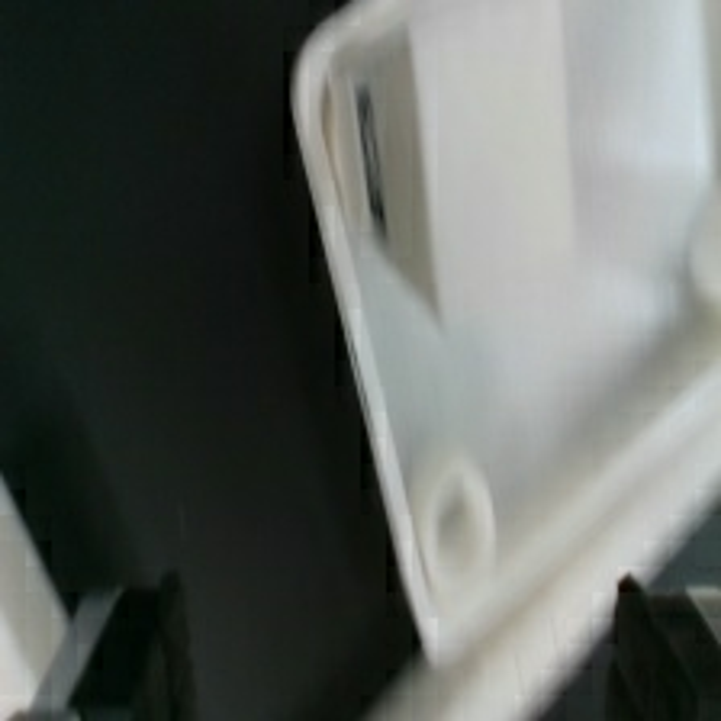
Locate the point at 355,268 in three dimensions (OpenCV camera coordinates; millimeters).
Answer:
(-5, -22, 229)

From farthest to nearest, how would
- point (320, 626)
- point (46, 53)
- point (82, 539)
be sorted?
point (320, 626), point (82, 539), point (46, 53)

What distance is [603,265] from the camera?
10.12 inches

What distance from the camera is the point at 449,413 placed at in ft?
0.817

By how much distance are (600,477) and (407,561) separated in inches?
4.00

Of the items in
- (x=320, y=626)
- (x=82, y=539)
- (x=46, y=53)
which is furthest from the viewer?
(x=320, y=626)

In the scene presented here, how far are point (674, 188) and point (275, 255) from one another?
20.2 cm

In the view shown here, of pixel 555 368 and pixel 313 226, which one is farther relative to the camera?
pixel 555 368

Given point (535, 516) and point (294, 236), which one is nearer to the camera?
point (294, 236)

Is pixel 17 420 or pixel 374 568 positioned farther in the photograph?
pixel 374 568

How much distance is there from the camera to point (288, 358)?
9.04 inches

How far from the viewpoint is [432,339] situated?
0.242 meters

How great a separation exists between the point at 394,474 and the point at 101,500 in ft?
0.416

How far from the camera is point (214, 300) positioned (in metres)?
0.219

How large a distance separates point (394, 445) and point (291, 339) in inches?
2.26

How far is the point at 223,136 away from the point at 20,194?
0.256 ft

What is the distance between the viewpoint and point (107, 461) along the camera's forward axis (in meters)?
0.219

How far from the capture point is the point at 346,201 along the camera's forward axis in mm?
210

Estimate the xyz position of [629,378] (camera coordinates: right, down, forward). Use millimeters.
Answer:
(138, 7, 268)

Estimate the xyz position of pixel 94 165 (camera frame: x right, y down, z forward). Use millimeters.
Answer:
(-108, -42, 203)

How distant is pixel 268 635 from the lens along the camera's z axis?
24.4cm

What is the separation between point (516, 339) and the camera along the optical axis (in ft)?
0.827

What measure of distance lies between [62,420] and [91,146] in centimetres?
6.5
